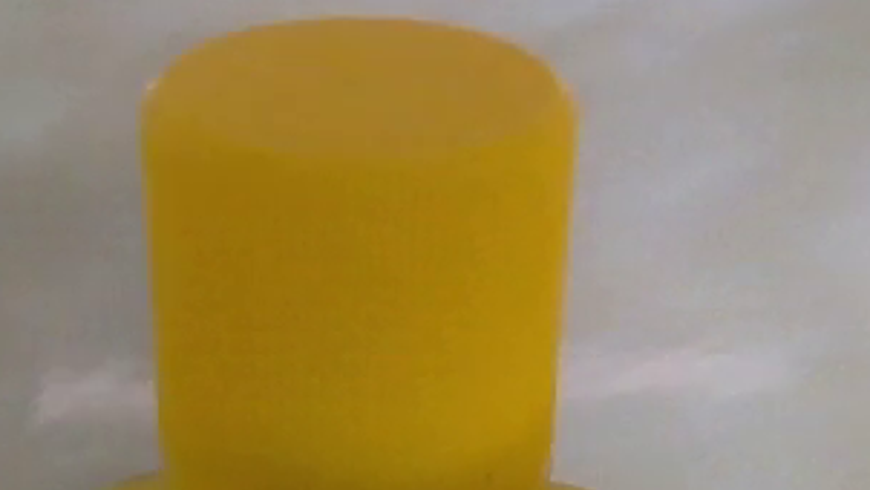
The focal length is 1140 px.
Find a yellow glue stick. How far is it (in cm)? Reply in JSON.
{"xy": [355, 174], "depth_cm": 5.5}
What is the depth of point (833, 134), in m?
0.132
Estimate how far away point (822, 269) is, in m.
0.138
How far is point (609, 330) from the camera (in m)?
0.135
